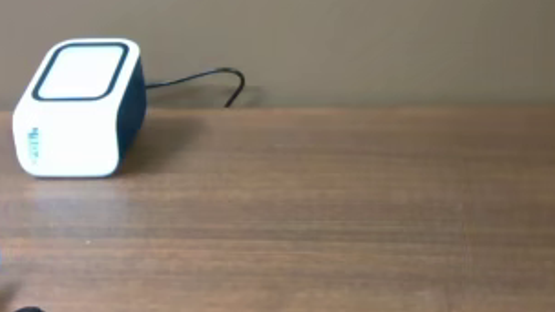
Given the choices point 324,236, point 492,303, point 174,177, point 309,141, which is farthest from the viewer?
point 309,141

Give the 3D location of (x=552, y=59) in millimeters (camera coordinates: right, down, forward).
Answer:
(284, -99, 580)

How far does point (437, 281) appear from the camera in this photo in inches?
14.74

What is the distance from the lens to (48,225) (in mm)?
468

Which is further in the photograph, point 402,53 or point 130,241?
point 402,53

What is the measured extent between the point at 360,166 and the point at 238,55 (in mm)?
195

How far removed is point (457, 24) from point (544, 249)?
0.267 m

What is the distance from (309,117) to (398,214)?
18.9cm

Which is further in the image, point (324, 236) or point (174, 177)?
point (174, 177)

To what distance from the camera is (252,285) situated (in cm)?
38.9

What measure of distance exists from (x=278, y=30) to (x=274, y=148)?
0.133 meters

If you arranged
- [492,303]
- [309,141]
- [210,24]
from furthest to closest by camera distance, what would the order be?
1. [210,24]
2. [309,141]
3. [492,303]

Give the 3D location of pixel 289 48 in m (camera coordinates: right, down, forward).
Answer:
(0.014, -0.112, 0.610)

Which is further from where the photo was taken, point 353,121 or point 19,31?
point 19,31

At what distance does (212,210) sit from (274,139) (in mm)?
121

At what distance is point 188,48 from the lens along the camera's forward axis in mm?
623

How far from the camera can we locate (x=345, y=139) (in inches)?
21.90

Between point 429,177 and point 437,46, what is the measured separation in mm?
172

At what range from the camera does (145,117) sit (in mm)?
629

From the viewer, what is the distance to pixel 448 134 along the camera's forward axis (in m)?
0.549

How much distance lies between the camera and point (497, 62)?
0.588 metres

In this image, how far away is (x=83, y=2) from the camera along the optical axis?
614 millimetres

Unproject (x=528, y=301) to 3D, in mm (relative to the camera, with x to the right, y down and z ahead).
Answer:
(154, 89, 352)
